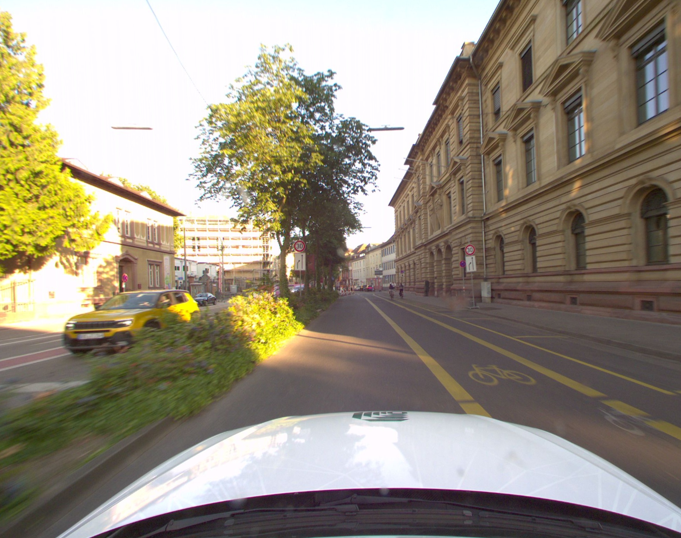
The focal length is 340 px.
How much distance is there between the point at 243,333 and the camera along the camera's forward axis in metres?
6.98

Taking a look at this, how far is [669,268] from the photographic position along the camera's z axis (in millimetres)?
9017

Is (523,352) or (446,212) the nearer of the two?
(523,352)

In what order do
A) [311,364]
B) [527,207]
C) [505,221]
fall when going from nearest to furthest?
[311,364], [527,207], [505,221]

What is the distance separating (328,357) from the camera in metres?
6.97

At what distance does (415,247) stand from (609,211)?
91.8 ft

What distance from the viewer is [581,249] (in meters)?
13.8

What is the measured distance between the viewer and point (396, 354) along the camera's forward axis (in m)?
7.14

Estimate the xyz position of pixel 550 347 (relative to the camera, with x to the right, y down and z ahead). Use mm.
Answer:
(5045, 1852, 7476)

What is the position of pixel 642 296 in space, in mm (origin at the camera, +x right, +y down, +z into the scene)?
(9825, 873, 9871)

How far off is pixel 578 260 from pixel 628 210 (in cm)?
361

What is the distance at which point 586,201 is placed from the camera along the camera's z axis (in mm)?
12488

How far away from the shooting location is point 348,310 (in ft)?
62.1

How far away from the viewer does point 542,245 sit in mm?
15541

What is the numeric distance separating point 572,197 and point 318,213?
13.3m

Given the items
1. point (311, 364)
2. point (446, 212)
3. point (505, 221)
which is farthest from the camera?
point (446, 212)

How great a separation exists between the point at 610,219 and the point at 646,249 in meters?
1.57

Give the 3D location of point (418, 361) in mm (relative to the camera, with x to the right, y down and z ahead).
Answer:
(1592, 1834, 6530)

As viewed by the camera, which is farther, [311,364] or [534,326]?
[534,326]

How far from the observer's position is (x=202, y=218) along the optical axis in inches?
3292

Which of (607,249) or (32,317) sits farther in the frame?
(32,317)

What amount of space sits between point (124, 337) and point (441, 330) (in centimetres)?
852

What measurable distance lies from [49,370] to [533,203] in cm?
1877
